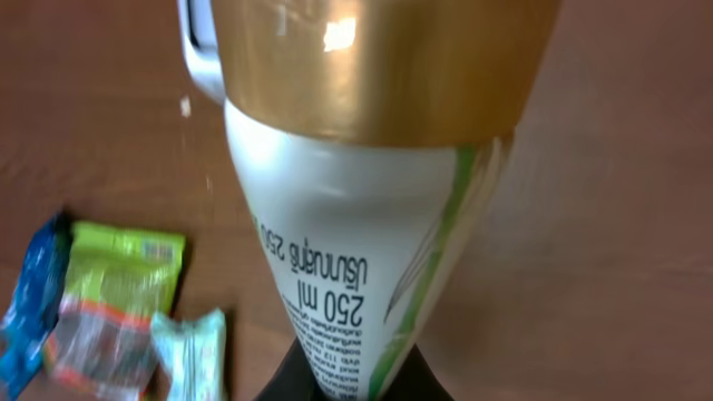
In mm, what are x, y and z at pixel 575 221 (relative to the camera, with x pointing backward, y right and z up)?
(-286, 177, -18)

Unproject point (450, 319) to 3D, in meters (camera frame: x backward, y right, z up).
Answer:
(-0.304, 0.082, -0.101)

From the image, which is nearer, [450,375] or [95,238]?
[450,375]

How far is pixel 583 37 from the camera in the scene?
29.1 cm

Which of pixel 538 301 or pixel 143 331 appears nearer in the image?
pixel 538 301

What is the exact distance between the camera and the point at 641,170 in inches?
10.90

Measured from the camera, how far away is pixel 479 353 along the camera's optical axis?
0.974ft

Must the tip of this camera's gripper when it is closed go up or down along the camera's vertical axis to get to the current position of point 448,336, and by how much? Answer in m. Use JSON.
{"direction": "down", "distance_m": 0.081}

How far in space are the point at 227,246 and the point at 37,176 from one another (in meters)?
0.262

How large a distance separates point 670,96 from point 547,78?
8.8 cm

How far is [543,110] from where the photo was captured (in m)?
0.295

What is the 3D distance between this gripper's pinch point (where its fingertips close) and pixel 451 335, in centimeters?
23.8

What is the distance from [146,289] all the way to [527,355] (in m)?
0.342

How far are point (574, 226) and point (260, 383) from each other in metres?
0.310

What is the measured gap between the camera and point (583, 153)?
0.940 feet

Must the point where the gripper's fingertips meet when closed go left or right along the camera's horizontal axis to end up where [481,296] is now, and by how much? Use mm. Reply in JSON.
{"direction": "right", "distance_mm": 107}

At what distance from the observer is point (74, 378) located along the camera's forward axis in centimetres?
34.7

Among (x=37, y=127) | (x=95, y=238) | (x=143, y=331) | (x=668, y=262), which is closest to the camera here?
(x=668, y=262)

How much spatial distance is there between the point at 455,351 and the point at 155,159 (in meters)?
0.348

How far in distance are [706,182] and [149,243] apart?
0.473 meters

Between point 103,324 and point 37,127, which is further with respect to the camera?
point 37,127

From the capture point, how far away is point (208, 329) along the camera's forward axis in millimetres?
323

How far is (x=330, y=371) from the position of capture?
60 millimetres

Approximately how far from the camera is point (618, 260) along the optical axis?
0.277 meters

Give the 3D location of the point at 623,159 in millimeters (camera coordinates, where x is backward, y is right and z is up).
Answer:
(-280, 211, 31)

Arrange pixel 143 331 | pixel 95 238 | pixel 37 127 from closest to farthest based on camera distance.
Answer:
1. pixel 143 331
2. pixel 95 238
3. pixel 37 127

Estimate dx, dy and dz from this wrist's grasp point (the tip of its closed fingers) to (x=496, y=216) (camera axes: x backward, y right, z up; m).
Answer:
(-0.205, 0.119, 0.020)
